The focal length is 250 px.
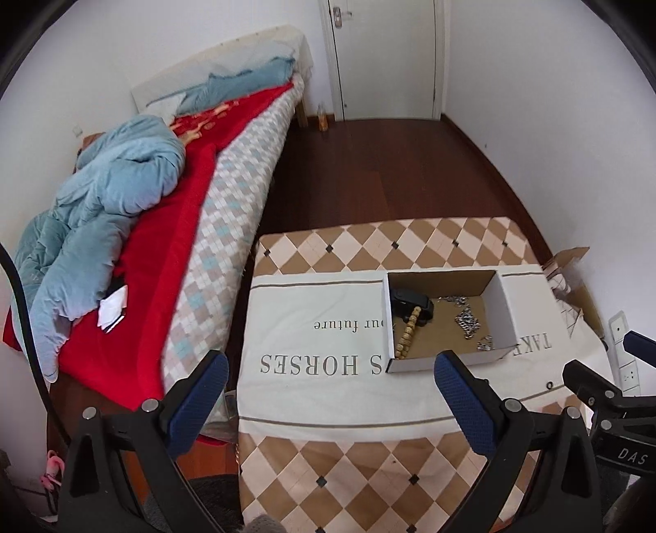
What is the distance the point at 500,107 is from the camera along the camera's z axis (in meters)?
0.919

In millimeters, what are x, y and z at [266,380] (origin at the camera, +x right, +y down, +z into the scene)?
(-92, 149, 338)

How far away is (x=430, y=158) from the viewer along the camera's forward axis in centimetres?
138.4

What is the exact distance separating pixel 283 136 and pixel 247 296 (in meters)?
0.725

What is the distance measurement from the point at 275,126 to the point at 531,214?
1265 millimetres

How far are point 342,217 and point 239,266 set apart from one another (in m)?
0.730

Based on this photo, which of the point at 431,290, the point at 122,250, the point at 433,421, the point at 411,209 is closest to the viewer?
the point at 433,421

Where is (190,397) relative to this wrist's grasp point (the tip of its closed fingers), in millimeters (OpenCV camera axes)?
(-49, 7, -59)

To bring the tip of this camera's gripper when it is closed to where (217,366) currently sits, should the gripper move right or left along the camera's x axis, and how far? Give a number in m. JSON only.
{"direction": "left", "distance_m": 0.047}

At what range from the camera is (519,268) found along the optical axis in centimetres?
38.7

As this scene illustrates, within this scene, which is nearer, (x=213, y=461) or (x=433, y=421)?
(x=433, y=421)

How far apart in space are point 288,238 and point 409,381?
339mm

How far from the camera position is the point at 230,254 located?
0.496 m

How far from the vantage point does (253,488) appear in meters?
0.246

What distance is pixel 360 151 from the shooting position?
1.491 meters

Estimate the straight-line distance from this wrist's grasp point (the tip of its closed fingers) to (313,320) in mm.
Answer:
258

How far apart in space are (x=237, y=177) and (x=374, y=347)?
568mm

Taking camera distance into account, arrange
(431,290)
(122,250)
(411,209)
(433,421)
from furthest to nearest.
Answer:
(411,209) → (122,250) → (431,290) → (433,421)

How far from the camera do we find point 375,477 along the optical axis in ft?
0.804

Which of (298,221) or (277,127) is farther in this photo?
(298,221)

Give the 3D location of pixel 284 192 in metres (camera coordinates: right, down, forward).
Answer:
(-0.248, -0.473, 1.314)

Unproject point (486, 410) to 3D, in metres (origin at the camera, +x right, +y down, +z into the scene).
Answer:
(0.052, 0.043, 0.063)

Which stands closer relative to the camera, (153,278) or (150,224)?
(153,278)

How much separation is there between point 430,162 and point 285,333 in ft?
4.754

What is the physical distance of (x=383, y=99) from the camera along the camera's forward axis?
1664mm

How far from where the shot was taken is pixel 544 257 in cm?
85.9

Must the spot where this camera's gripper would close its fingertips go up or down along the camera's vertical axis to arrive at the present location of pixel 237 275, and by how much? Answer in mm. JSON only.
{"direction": "up", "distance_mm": 40}
